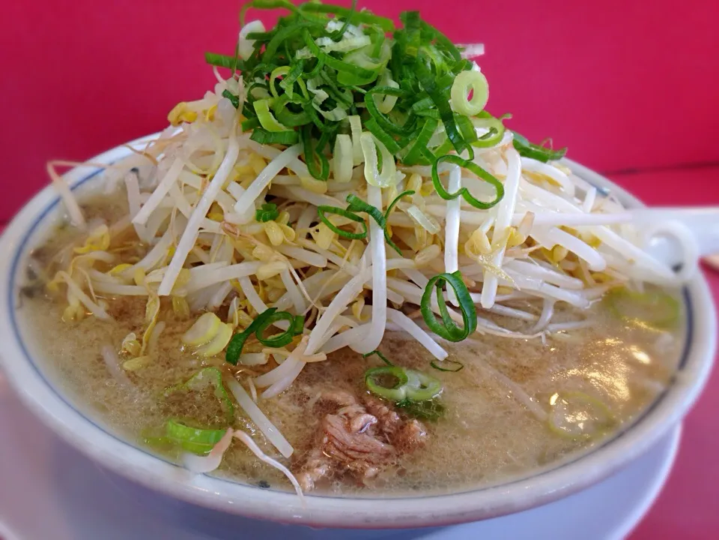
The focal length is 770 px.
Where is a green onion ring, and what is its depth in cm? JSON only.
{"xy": [465, 190], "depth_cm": 22.7}
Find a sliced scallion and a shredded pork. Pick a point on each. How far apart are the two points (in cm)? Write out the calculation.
Sliced scallion: at (446, 319), depth ≈ 21.7 cm
Shredded pork: at (357, 439), depth ≈ 20.2 cm
Gap in the image plane ≈ 4.0 cm
Depth gap = 21.7 − 20.2 = 1.5 cm
Straight-line distance = √(gap in the image plane² + depth gap²) = √(4.0² + 1.5²) = 4.3 cm
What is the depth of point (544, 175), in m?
0.270
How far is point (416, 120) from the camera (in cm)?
23.1
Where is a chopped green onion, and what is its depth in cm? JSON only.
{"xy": [645, 307], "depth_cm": 25.6}
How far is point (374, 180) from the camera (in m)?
0.226
